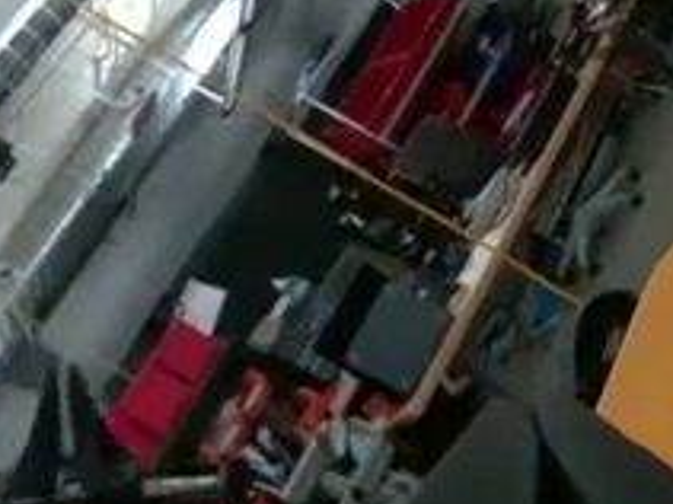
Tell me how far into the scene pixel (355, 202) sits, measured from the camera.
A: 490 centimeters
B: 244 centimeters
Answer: A
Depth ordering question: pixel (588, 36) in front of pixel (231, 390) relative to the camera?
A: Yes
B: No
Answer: B
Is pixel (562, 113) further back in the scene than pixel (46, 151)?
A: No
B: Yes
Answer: A
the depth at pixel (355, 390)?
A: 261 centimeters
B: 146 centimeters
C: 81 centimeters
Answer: A
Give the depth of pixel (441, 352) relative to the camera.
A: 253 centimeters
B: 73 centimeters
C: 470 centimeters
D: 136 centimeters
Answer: A
